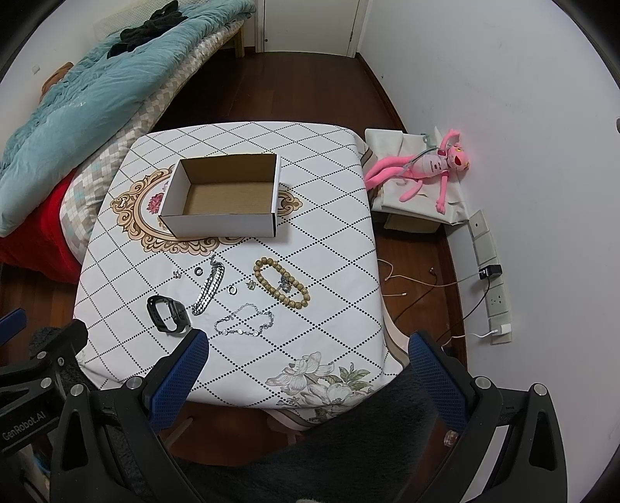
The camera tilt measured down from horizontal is 66 deg.
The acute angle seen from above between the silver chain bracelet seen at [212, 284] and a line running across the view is 73 deg.
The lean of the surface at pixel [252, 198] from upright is 88 deg.
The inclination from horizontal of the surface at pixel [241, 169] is 87 deg.
